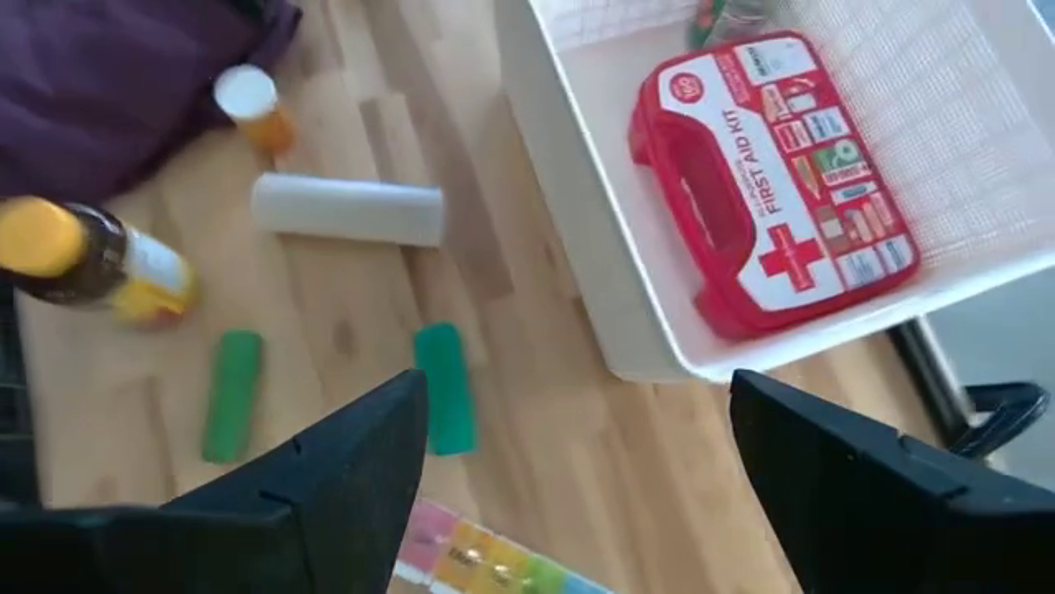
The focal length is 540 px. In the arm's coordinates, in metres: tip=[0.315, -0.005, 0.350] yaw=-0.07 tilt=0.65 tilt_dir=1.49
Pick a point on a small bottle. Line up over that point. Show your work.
Small bottle: at (83, 261)
Where the gripper would land: (550, 440)
Offset right in the picture ≈ -0.312 m
Offset up in the picture ≈ 0.107 m
Picture right, in the arm's axes = (cos(yaw), sin(yaw)) = (cos(-0.07), sin(-0.07)) = (0.998, -0.070)
Picture up, in the arm's axes = (-sin(yaw), cos(yaw)) = (0.070, 0.998)
Move = offset right * picture right + offset up * picture up = -0.312 * (0.998, -0.070) + 0.107 * (0.070, 0.998) = (-0.304, 0.129) m
Goal = tip + move = (0.315, -0.005) + (-0.304, 0.129) = (0.011, 0.124) m
Distance to move = sqrt((-0.304)^2 + 0.129^2) = 0.330 m
Lined up before moving (within 0.02 m)? 0.330 >= 0.02, so no
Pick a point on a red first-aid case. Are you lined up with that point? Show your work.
Red first-aid case: at (745, 134)
Where the gripper would land: (550, 440)
Offset right in the picture ≈ 0.161 m
Offset up in the picture ≈ 0.243 m
Picture right, in the arm's axes = (cos(yaw), sin(yaw)) = (cos(-0.07), sin(-0.07)) = (0.998, -0.070)
Picture up, in the arm's axes = (-sin(yaw), cos(yaw)) = (0.070, 0.998)
Move = offset right * picture right + offset up * picture up = 0.161 * (0.998, -0.070) + 0.243 * (0.070, 0.998) = (0.178, 0.231) m
Goal = tip + move = (0.315, -0.005) + (0.178, 0.231) = (0.493, 0.226) m
Distance to move = sqrt(0.178^2 + 0.231^2) = 0.292 m
Lined up (within 0.02 m)? 0.292 >= 0.02, so no
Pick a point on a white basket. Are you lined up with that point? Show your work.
White basket: at (932, 60)
Where the gripper would land: (550, 440)
Offset right in the picture ≈ 0.277 m
Offset up in the picture ≈ 0.263 m
Picture right, in the arm's axes = (cos(yaw), sin(yaw)) = (cos(-0.07), sin(-0.07)) = (0.998, -0.070)
Picture up, in the arm's axes = (-sin(yaw), cos(yaw)) = (0.070, 0.998)
Move = offset right * picture right + offset up * picture up = 0.277 * (0.998, -0.070) + 0.263 * (0.070, 0.998) = (0.295, 0.243) m
Goal = tip + move = (0.315, -0.005) + (0.295, 0.243) = (0.610, 0.238) m
Distance to move = sqrt(0.295^2 + 0.243^2) = 0.382 m
Lined up (within 0.02 m)? 0.382 >= 0.02, so no
